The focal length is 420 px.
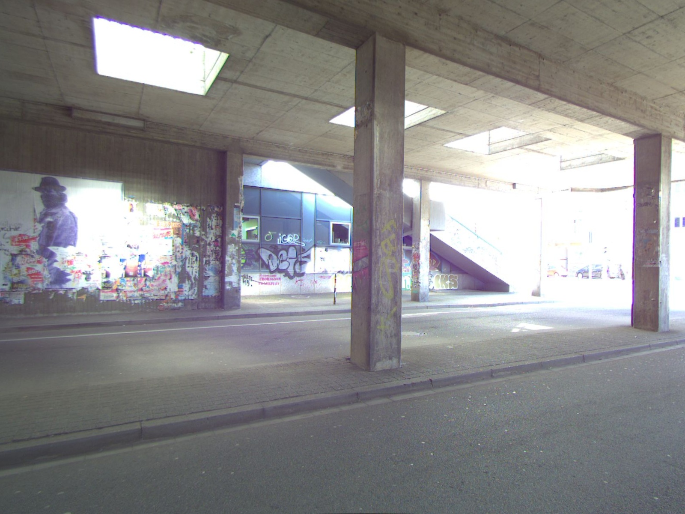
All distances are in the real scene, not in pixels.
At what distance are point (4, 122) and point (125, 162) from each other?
2.50 m

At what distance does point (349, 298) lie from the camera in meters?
5.57

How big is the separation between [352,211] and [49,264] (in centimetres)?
900

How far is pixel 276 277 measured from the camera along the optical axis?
56.0 feet

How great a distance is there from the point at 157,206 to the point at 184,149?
5.66 ft

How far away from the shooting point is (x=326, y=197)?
59.1 feet

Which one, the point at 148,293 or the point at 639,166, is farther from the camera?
the point at 148,293

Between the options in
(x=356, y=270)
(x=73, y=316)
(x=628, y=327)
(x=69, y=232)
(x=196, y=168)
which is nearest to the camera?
(x=356, y=270)

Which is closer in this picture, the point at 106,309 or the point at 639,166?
the point at 639,166

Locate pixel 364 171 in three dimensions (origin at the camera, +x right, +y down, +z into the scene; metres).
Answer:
(0.29, -1.04, 5.29)

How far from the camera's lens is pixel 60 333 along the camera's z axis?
847cm

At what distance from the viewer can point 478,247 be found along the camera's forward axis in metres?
19.7

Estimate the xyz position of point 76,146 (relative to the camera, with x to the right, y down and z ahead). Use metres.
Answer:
(-6.60, -2.64, 10.99)

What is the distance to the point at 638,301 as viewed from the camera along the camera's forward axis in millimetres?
8774

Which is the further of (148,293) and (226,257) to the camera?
(226,257)

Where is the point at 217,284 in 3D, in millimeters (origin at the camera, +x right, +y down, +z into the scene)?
(-3621, 776, 12594)

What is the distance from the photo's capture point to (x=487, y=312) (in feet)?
39.0

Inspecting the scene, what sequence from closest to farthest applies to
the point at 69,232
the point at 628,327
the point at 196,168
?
the point at 628,327 < the point at 69,232 < the point at 196,168

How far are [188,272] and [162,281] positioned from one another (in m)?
0.69

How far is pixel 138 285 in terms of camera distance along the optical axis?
11.7 metres

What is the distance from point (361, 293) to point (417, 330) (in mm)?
3826

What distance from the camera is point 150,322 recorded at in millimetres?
10232

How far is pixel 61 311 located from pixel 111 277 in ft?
4.30
